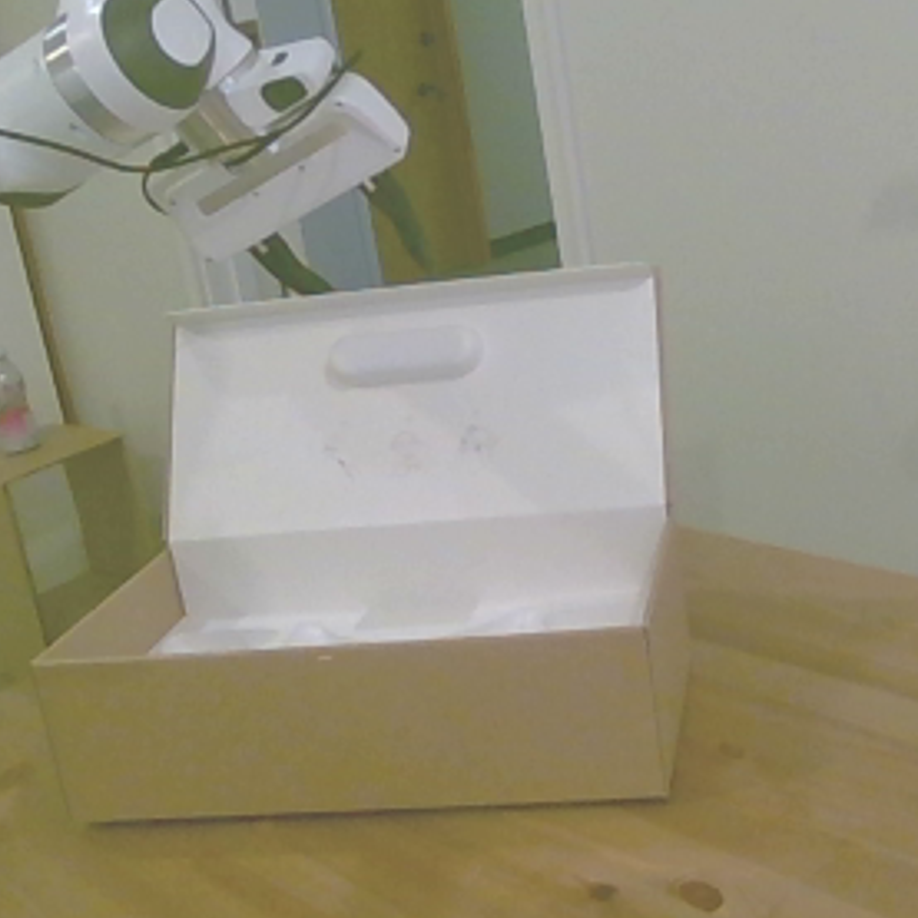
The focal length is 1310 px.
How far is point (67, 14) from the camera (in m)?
0.84
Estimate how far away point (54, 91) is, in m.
0.84
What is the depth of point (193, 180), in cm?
99.9
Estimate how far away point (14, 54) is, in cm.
85.3
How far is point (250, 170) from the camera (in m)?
1.00
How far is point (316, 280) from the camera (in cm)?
106.1
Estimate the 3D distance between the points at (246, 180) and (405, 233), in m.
0.13
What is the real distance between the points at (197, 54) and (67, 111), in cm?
8.9
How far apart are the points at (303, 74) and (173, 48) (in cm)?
10.6
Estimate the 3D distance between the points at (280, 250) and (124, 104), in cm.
22.3
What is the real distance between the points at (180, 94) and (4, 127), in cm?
11.5
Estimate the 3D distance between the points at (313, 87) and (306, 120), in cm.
3.2
